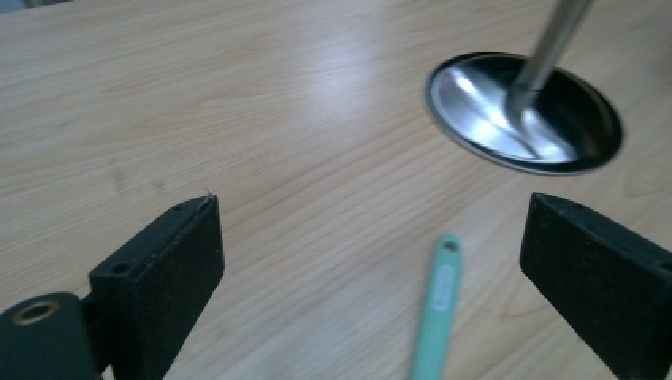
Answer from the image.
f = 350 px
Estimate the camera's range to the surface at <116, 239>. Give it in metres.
From the viewpoint of this photo, the surface at <116, 239> is 0.184m away.
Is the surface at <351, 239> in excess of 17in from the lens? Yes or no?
no
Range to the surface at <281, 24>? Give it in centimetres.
From the lens, the surface at <281, 24> is about 33.7cm away.
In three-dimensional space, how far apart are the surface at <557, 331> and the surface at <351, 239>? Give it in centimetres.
The segment joining the surface at <557, 331> and the surface at <351, 239> has a length of 10.7cm.
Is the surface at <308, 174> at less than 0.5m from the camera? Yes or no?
yes
